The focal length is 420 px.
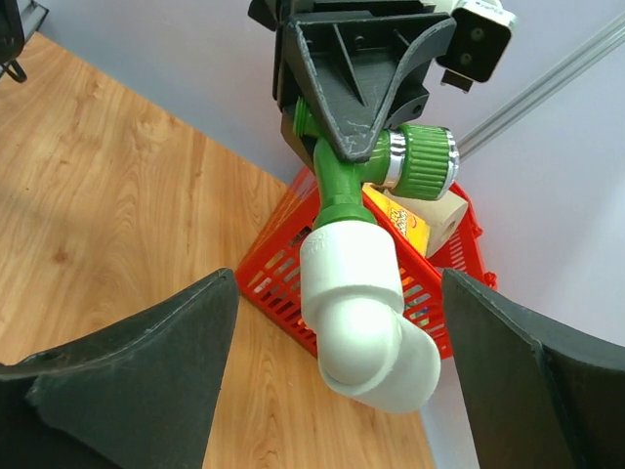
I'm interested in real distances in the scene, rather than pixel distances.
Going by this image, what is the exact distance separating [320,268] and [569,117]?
32.36 inches

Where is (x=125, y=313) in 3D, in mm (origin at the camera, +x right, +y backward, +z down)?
(-190, -443, 80)

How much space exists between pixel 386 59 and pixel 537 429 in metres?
0.199

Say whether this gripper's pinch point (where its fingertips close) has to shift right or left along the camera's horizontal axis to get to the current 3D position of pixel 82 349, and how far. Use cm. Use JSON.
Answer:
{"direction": "left", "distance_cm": 5.1}

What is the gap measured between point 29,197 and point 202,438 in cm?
42.7

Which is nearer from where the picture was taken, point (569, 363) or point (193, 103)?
point (569, 363)

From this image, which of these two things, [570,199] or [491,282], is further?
[570,199]

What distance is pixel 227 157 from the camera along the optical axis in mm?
753

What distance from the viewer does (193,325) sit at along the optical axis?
4.25 inches

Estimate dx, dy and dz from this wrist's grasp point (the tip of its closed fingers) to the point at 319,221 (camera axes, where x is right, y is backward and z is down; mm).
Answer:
(-2, -17, -22)

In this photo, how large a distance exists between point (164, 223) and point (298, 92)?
14.58 inches

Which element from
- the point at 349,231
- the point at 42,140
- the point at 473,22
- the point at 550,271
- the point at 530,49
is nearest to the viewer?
the point at 349,231

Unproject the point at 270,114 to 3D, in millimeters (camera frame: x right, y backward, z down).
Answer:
(-78, -798, -226)

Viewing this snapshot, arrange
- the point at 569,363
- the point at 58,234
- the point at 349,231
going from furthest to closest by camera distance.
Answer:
the point at 58,234 → the point at 349,231 → the point at 569,363

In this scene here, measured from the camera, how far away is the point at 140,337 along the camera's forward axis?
9.1cm

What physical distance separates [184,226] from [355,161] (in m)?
0.435

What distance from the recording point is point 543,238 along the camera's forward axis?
70.7 centimetres

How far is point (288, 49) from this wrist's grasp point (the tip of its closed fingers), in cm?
12.9

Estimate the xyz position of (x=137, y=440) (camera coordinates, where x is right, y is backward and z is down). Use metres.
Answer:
(-0.032, -0.080, 0.038)

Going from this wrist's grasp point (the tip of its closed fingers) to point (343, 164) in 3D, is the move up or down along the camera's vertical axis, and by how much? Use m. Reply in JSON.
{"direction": "up", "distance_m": 0.048}

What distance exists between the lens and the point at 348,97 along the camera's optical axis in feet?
0.664

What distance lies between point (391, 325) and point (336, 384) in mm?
25

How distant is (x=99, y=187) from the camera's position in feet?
1.688

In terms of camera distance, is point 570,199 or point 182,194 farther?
point 570,199

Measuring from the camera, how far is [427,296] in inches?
19.30

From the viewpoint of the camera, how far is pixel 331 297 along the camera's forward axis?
0.137 m

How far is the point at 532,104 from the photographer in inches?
32.36
